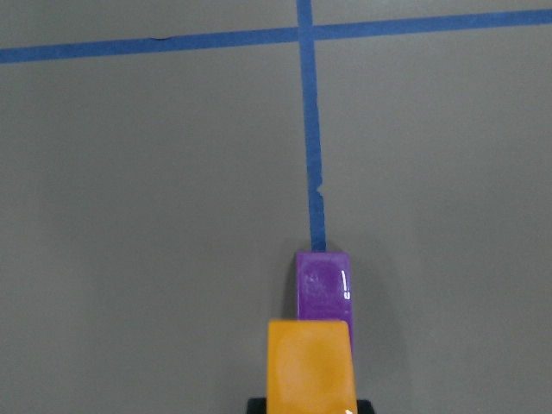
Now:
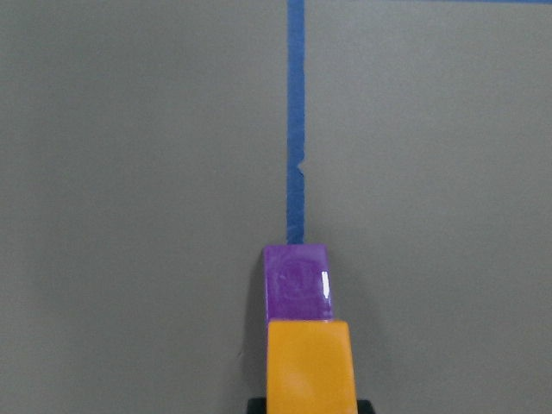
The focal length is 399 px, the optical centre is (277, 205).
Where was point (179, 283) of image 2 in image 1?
[226, 294]
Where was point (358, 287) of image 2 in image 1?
[375, 289]
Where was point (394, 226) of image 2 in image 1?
[403, 235]
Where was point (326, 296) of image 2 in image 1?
[347, 296]
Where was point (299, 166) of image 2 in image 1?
[318, 189]
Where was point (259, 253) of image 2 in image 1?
[289, 265]
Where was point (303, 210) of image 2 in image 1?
[324, 227]
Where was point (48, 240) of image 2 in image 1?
[117, 265]
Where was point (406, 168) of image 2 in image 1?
[411, 184]
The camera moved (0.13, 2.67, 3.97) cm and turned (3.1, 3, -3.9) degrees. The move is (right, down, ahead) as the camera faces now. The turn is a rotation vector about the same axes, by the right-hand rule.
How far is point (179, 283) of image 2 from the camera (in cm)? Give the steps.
Same point in image 1: (226, 294)
Lens distortion: small
Without the rotation = (226, 294) rotated by (-3.1, -3, 3.9) degrees = (197, 313)
Parallax in y = 313 - 283 = 30 px
Pixels from centre = 313 - 205 = 108 px
Depth = (focal length * move down - pixels from centre * move ahead) / parallax = (399 * 2.67 - 108 * 3.97) / 30 = (1065.33 - 428.76) / 30 = 636.57 / 30 = 21.2 cm
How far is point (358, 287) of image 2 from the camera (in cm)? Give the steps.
Same point in image 1: (375, 289)
Lens distortion: small
Without the rotation = (375, 289) rotated by (-3.1, -3, 3.9) degrees = (348, 317)
Parallax in y = 317 - 287 = 30 px
Pixels from centre = 317 - 205 = 112 px
Depth = (focal length * move down - pixels from centre * move ahead) / parallax = (399 * 2.67 - 112 * 3.97) / 30 = (1065.33 - 444.64) / 30 = 620.69 / 30 = 20.7 cm
